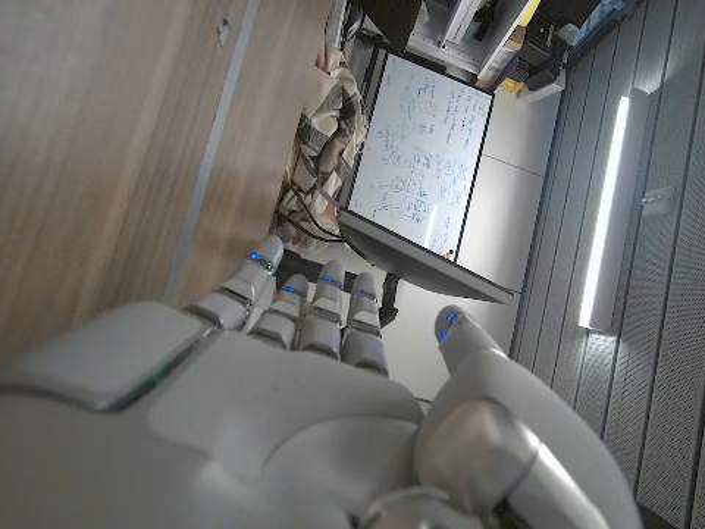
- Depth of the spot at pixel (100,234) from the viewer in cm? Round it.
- 17 centimetres
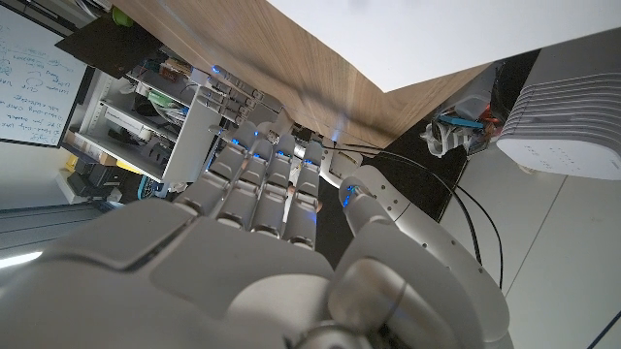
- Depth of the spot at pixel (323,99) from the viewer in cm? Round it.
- 44 centimetres
